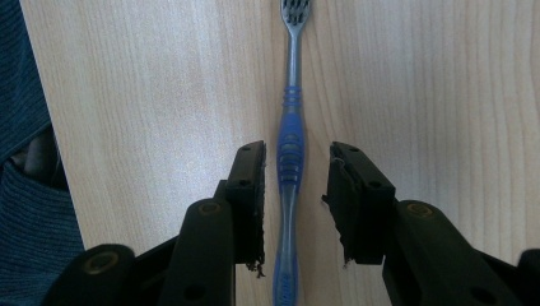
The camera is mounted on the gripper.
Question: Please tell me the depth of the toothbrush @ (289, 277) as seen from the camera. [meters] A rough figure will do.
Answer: approximately 0.14 meters

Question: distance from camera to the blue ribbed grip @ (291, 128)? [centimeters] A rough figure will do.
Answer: approximately 13 centimeters

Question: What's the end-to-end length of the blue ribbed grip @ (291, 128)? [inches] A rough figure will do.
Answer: approximately 2 inches

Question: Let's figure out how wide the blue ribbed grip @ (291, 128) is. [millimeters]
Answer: approximately 11 millimeters

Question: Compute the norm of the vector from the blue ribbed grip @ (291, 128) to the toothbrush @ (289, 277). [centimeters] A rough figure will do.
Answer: approximately 8 centimeters

